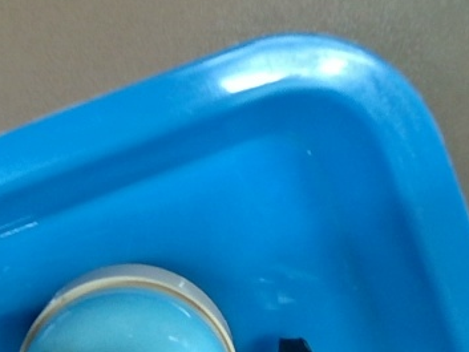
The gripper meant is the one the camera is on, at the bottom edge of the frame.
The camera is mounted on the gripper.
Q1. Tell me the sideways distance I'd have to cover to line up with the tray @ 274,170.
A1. From here, 4.4 cm right.

